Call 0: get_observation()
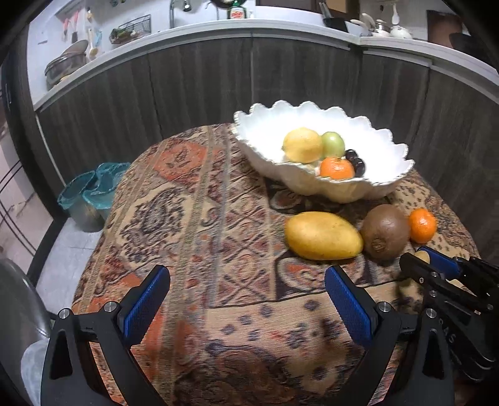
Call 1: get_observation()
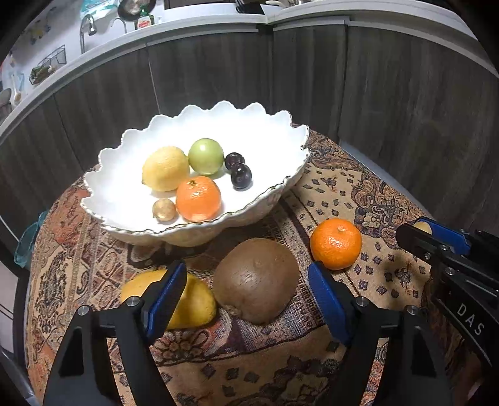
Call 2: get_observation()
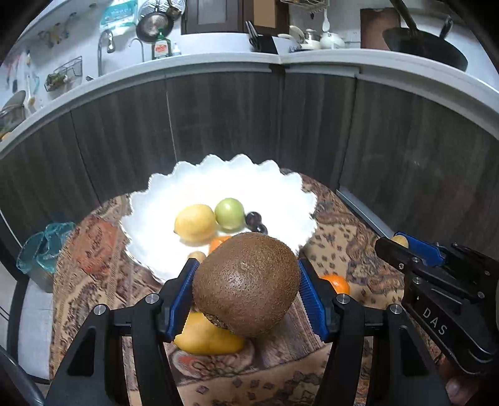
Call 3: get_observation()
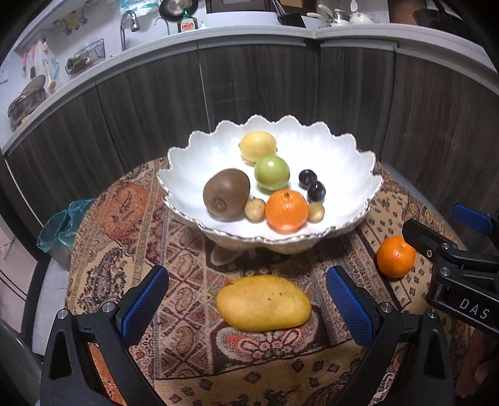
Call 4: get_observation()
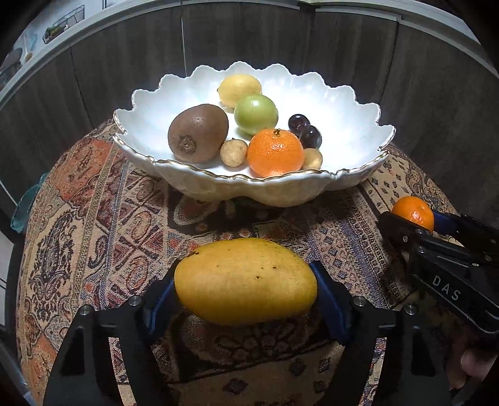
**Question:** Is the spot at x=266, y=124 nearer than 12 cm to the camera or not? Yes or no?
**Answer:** No

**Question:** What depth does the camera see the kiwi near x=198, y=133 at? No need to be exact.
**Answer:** 14 cm

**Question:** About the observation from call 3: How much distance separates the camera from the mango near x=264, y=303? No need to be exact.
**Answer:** 13 cm

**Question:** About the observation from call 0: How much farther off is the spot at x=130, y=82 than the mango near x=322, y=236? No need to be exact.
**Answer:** 38 cm

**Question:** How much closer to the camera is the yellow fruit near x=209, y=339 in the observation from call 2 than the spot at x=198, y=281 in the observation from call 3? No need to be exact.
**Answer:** 3 cm

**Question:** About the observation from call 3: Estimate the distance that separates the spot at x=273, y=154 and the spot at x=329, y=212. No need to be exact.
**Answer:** 13 cm

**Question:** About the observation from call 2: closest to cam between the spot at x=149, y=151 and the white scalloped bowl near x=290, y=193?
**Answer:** The white scalloped bowl near x=290, y=193

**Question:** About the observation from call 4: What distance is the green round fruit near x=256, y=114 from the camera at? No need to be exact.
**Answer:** 18 cm

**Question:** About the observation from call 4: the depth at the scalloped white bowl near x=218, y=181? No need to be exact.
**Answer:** 9 cm

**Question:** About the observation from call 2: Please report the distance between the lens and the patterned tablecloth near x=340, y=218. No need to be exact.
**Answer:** 32 cm

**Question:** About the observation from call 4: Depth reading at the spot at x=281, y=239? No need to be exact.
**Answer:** 14 cm

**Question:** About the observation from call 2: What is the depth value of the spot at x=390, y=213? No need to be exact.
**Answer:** 35 cm

